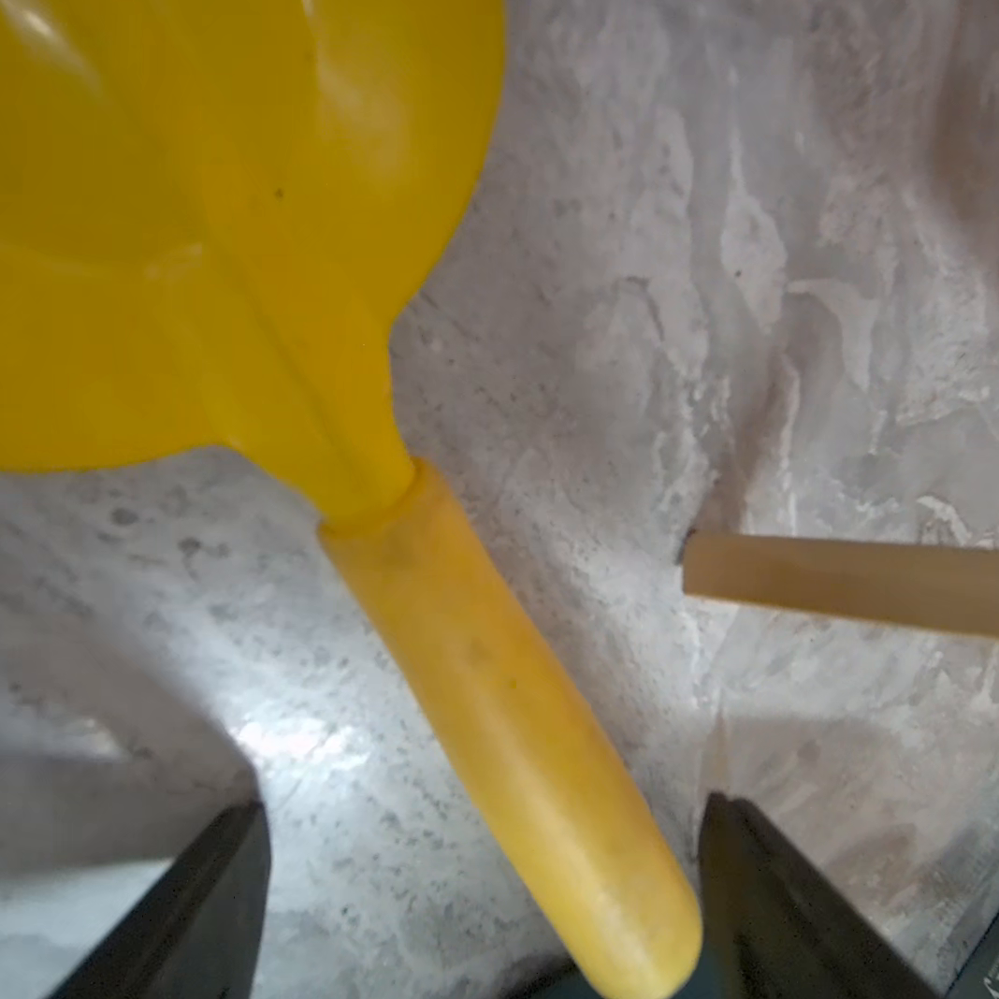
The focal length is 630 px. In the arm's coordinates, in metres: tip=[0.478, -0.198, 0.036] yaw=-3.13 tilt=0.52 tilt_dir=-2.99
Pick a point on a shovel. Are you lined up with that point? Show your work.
Shovel: pixel (479, 673)
Spot straight below the gripper: (485, 825)
Gap right in the picture ≈ -0.002 m
Gap up in the picture ≈ 0.028 m
Picture right, in the arm's axes = (cos(yaw), sin(yaw)) = (cos(-3.13), sin(-3.13)) = (-1.000, -0.012)
Picture up, in the arm's axes = (-sin(yaw), cos(yaw)) = (0.012, -1.000)
Move = gap right × picture right + gap up × picture up = -0.002 × (-1.000, -0.012) + 0.028 × (0.012, -1.000) = (0.002, -0.028) m
Target = tip + move = (0.478, -0.198) + (0.002, -0.028) = (0.480, -0.226) m
Length of the move = √(0.002² + (-0.028)²) = 0.028 m
Lined up (within 0.02 m)? 0.028 ≥ 0.02, so no
